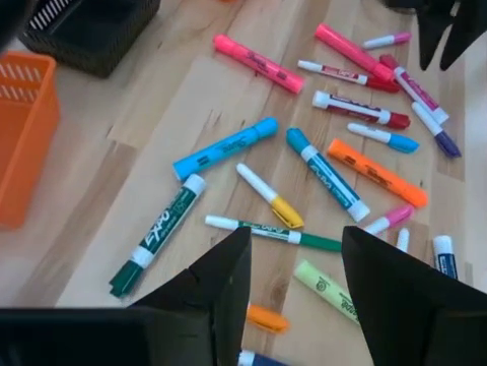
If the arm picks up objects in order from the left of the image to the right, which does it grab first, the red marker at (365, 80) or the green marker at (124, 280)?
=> the green marker
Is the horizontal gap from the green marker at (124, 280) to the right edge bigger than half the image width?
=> yes
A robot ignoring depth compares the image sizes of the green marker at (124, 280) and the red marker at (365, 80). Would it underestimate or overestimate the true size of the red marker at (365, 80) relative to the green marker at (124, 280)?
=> underestimate
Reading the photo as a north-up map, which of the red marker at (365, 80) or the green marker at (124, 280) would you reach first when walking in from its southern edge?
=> the green marker
